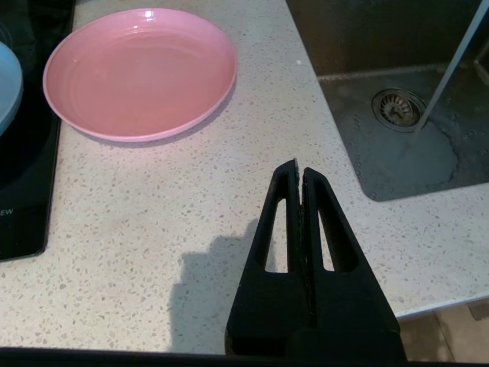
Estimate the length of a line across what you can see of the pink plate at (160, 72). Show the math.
Real size ≈ 19.4 cm
Endpoints: (42, 86), (237, 64)
Apparent size = √((237 - 42)² + (86 - 64)²) = 196 px
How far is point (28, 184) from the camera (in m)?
0.297
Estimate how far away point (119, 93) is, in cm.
35.6
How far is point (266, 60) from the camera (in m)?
0.402
